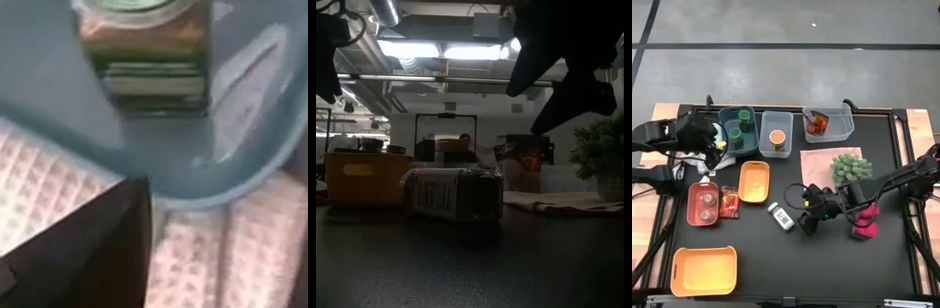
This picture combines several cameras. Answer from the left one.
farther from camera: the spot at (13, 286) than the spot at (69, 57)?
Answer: no
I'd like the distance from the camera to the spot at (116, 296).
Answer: 8.9 cm
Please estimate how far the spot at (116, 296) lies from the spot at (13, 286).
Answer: 2.0 cm
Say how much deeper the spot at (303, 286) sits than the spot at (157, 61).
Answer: 4.9 cm
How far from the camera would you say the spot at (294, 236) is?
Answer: 26.1 cm
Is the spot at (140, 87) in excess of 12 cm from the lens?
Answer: yes
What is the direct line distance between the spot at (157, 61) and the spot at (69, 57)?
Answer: 8.5 cm
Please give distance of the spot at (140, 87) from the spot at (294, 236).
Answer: 8.5 cm
